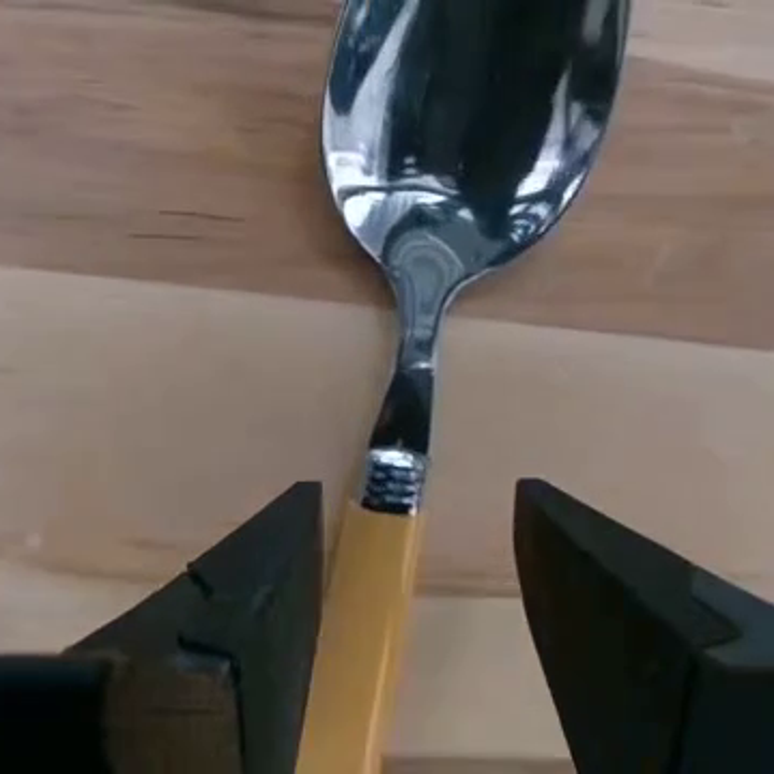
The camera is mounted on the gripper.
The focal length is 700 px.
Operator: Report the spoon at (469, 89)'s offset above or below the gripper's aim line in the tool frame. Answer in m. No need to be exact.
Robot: Up 0.06 m.
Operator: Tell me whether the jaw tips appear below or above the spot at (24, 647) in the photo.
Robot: Above.
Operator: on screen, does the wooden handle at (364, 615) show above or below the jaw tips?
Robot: Below.
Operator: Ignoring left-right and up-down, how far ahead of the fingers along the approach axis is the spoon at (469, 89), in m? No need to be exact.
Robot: Approx. 0.02 m.
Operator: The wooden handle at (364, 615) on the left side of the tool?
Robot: Yes.
